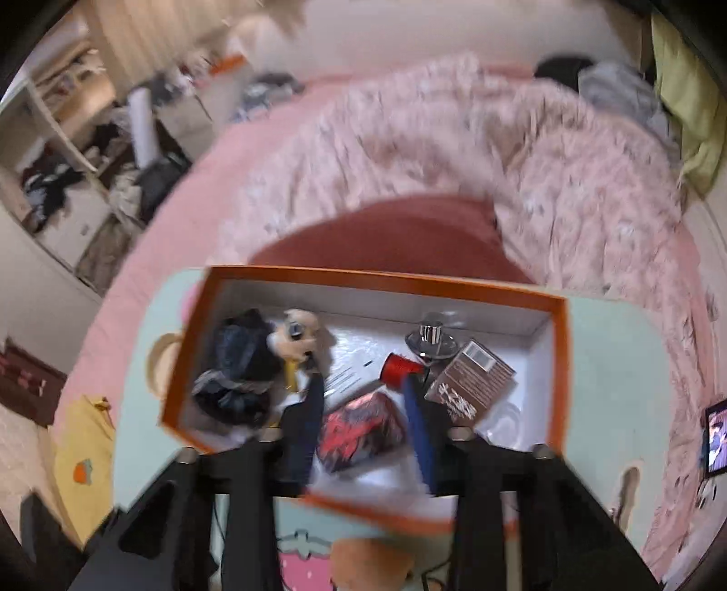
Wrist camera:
Prompt: Quick one: depth of the surface at column 183, row 111, in cm? No need to be exact. Just the number.
Response: 90

Prompt: Give the pixel coordinates of the red-and-black packet. It may not be in the frame, in which case answer "can't see it".
Response: column 359, row 432

Prompt: Between the surface at column 565, row 160 and the surface at column 154, row 361, what's closest to the camera?
Response: surface at column 154, row 361

